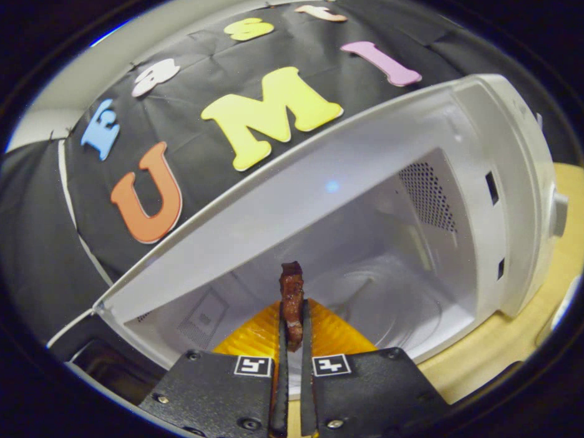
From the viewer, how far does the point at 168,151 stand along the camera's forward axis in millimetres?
485

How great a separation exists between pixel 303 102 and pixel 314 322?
1.906 feet

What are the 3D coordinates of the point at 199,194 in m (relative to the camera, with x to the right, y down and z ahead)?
(-0.249, -0.075, 0.497)

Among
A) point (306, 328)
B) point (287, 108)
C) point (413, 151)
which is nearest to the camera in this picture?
point (413, 151)

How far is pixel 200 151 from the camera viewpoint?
492 mm

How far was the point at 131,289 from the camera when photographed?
0.283 ft

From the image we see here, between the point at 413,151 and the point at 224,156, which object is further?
the point at 224,156

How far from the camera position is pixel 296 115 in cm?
48.0

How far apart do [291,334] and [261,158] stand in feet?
1.57

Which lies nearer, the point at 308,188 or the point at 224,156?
the point at 308,188

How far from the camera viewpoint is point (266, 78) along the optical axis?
1.544ft

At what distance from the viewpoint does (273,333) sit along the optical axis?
9.1 cm

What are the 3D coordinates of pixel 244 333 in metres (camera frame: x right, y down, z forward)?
(-0.025, 0.070, 0.089)

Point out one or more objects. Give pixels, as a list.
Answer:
- microwave oven (499, 200)

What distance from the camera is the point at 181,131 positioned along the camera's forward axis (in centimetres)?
48.5

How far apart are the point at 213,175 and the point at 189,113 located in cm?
26.5

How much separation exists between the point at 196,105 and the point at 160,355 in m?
0.69

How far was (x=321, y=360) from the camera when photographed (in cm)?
6.2
